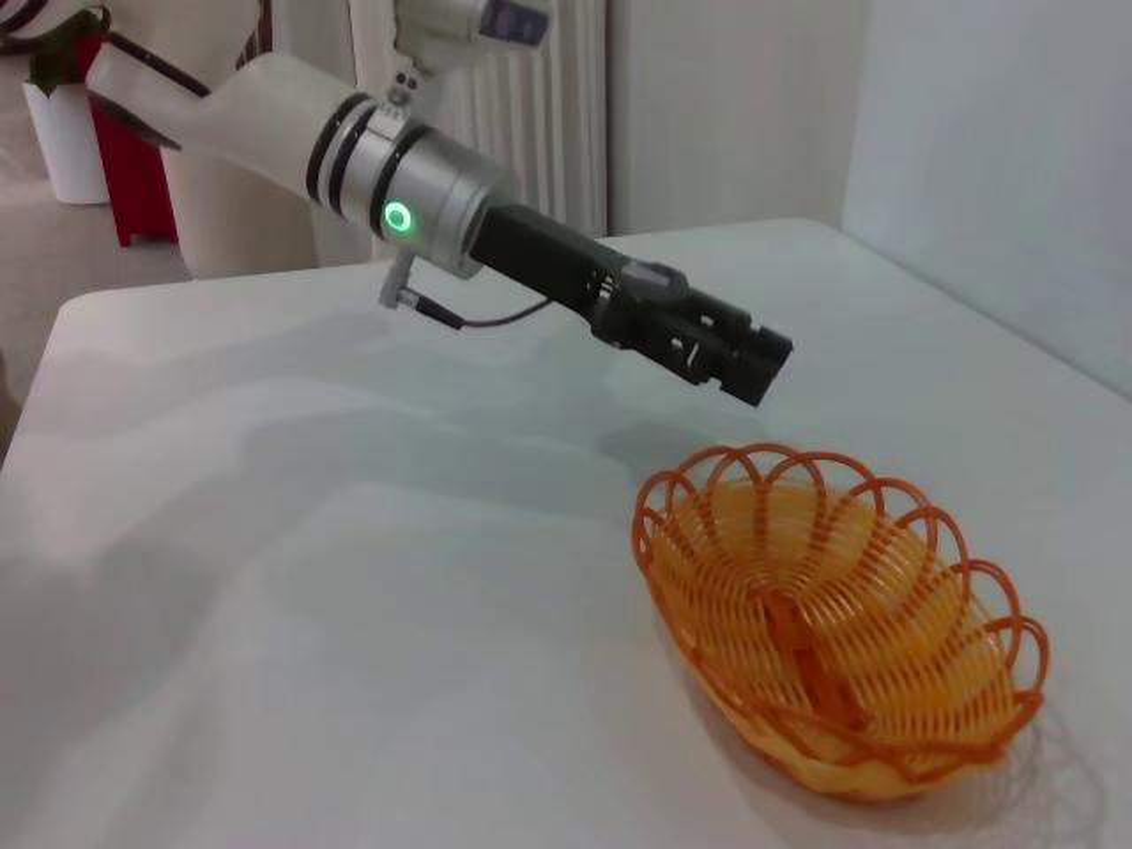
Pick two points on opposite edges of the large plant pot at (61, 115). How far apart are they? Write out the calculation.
Physical size ≈ 31.5 cm
Edges: (55, 88), (79, 204)
Apparent size = √((79 - 55)² + (204 - 88)²) = 118 px
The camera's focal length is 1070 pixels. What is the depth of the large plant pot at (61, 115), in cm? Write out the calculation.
Depth = focal length × physical size / apparent size = 1070 × 31.5 / 118 = 285.6 cm
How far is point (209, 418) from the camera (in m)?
0.60
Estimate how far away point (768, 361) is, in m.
0.47
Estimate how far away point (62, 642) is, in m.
0.43
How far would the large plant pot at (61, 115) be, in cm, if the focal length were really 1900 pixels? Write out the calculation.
Depth = focal length × physical size / apparent size = 1900 × 31.5 / 118 = 507.2 cm
